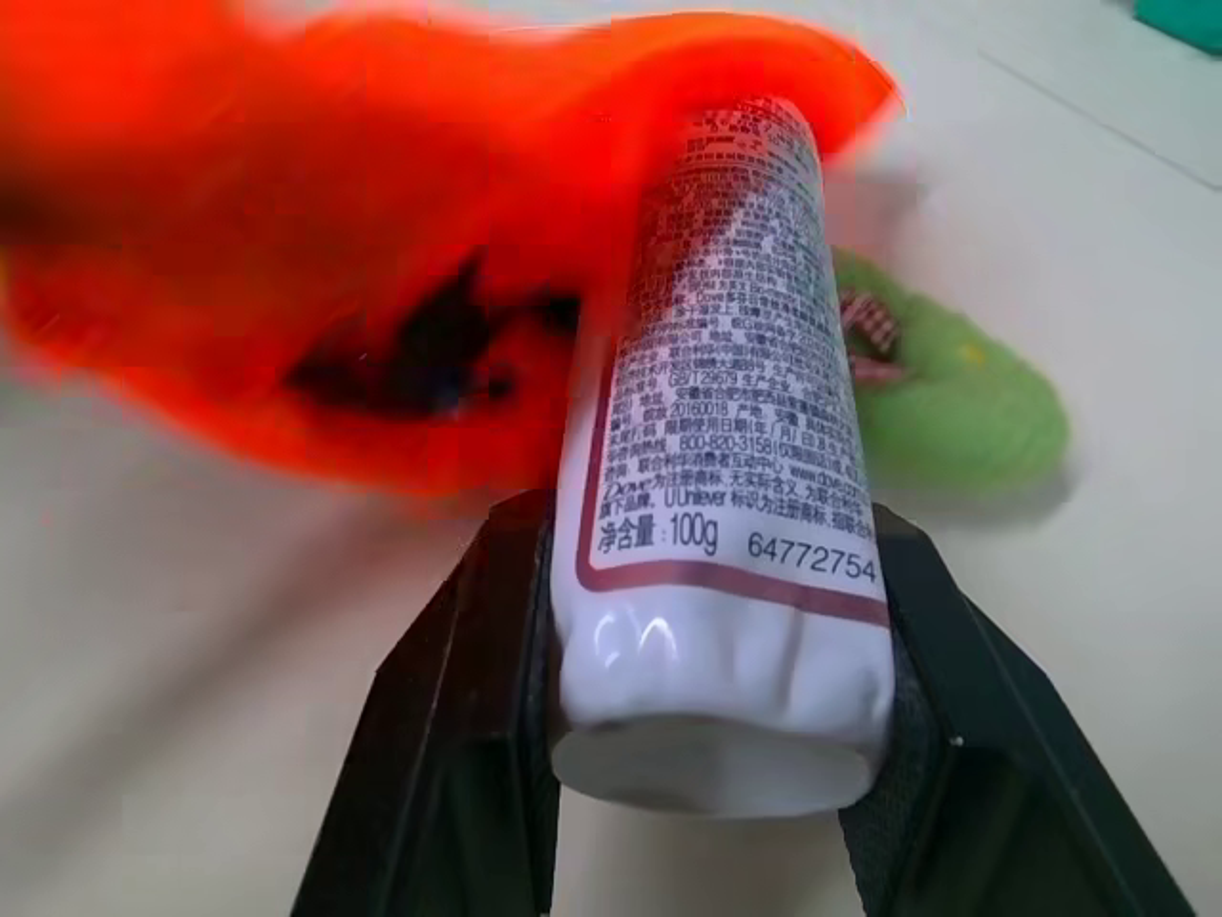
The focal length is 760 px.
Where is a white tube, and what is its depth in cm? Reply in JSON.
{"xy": [718, 597], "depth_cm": 5.9}
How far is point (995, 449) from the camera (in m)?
0.143
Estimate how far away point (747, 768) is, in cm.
6.2
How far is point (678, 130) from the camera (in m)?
0.103
